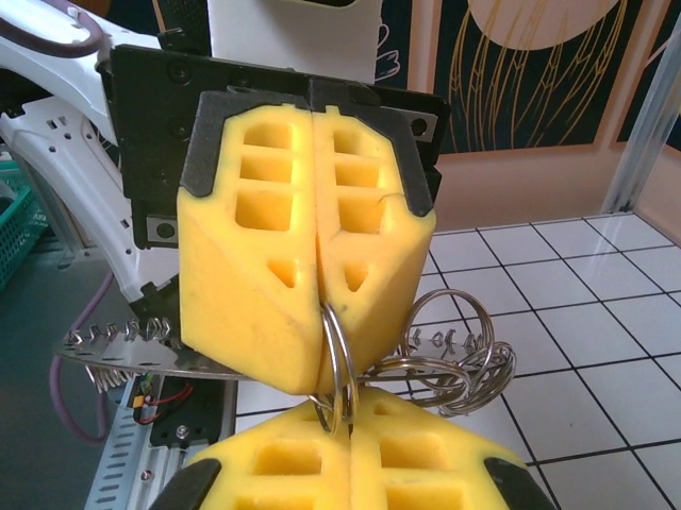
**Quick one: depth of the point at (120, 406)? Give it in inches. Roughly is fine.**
19 in

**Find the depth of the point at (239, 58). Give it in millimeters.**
127 mm

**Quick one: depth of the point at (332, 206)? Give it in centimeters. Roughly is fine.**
8 cm

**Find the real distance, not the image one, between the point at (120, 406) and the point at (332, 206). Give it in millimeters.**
501 mm

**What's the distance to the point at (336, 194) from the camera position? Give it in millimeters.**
84 mm

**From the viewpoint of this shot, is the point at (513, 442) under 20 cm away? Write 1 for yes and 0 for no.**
0

